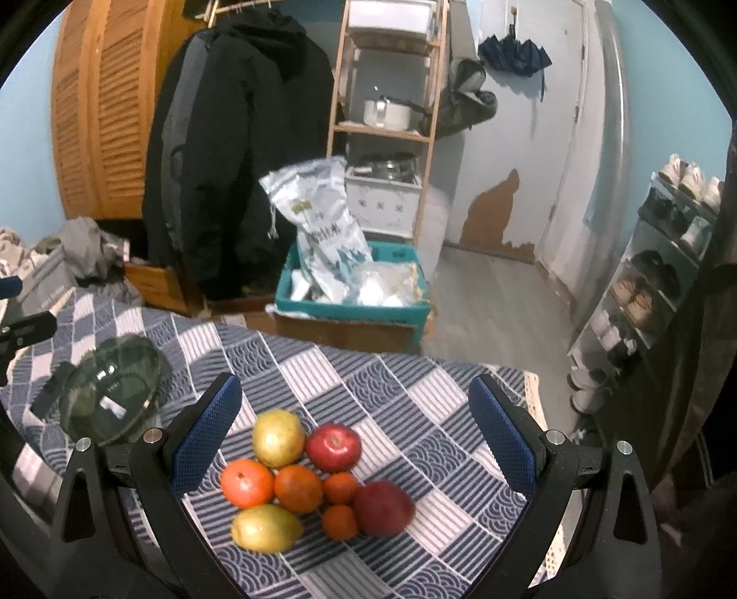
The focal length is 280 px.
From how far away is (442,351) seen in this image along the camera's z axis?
103.8 cm

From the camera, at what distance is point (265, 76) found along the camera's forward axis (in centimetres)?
52.6

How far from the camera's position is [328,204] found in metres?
0.69

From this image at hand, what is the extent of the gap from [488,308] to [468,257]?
486 mm

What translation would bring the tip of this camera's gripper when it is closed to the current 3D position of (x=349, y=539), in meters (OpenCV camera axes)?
(-0.009, 0.253, 0.121)

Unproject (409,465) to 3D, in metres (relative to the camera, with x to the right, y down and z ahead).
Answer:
(0.074, 0.234, 0.344)

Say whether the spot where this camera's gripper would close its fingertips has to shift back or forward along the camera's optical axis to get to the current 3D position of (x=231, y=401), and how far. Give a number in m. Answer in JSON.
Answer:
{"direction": "back", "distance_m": 0.032}

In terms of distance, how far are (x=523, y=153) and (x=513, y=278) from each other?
29.80 inches

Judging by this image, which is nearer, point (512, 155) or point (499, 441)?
point (499, 441)

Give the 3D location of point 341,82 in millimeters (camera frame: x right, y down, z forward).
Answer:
(-57, -801, 837)

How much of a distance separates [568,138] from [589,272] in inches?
32.81

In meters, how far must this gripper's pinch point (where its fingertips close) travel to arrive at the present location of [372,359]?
0.34

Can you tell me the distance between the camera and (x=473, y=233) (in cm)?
164.7

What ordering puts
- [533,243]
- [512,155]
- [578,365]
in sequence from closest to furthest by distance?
[578,365] < [512,155] < [533,243]

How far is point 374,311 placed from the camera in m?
0.62

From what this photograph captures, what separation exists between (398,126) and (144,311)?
827 millimetres

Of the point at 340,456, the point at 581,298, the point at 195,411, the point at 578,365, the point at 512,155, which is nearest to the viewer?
the point at 195,411

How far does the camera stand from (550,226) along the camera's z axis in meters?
1.50

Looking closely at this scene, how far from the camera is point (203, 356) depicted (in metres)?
0.42

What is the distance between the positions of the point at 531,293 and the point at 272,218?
56.39 inches

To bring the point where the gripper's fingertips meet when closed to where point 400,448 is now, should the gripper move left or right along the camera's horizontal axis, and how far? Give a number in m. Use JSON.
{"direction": "right", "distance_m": 0.062}

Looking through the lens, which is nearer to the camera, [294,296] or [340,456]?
[340,456]

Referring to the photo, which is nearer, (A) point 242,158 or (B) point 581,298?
(A) point 242,158

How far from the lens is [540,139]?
3.950ft

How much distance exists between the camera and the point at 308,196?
0.63m

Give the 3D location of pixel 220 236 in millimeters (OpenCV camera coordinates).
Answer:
(-362, -165, 687)

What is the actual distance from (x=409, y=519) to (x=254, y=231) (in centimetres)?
72.5
